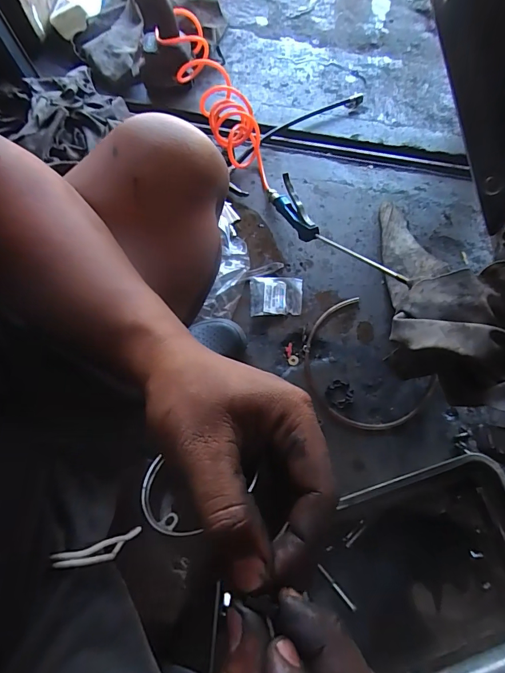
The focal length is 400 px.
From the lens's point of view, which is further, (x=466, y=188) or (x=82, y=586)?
(x=466, y=188)

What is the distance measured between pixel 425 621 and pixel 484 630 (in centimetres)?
7.3

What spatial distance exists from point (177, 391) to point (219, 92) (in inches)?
28.41

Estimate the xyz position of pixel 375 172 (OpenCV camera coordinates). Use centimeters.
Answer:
(25.8, -34.5, 78.3)

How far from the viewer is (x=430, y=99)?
2.748 ft

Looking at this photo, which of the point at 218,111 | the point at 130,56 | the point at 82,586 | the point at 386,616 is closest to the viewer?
the point at 82,586

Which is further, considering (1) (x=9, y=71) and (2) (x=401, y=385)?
(1) (x=9, y=71)

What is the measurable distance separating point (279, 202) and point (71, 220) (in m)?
0.511

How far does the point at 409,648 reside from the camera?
0.555 m

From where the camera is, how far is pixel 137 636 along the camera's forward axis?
400 millimetres

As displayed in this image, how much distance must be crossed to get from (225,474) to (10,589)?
0.241m

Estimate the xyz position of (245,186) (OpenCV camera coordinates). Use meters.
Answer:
(-0.013, -0.313, 0.789)

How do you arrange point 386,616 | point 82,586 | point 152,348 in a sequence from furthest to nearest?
point 386,616 > point 82,586 > point 152,348

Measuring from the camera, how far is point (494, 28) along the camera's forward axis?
435 mm

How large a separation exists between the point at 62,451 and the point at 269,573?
254 mm

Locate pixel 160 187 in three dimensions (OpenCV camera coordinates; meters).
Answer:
(-0.071, -0.118, 0.303)

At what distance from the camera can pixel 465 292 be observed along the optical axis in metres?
0.356

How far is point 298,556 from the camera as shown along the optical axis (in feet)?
0.570

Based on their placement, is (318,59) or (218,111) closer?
(218,111)

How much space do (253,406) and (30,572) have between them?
0.253 meters

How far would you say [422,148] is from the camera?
2.632 ft

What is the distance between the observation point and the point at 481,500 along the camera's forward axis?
0.583m

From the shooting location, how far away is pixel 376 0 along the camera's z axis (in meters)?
0.962
